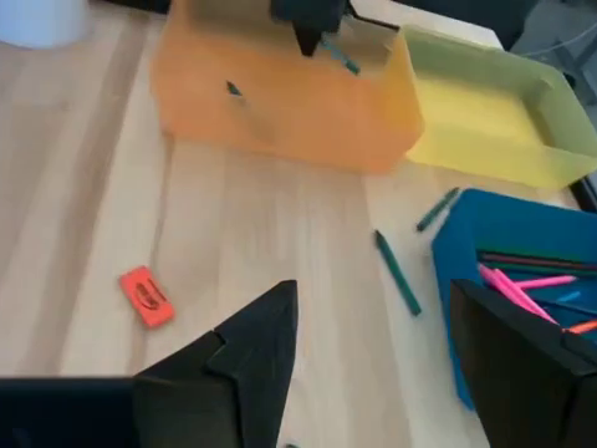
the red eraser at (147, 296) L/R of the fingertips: left
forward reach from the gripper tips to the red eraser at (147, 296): 15.3 centimetres
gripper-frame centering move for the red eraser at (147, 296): 14.2 centimetres to the left; 9.1 centimetres down
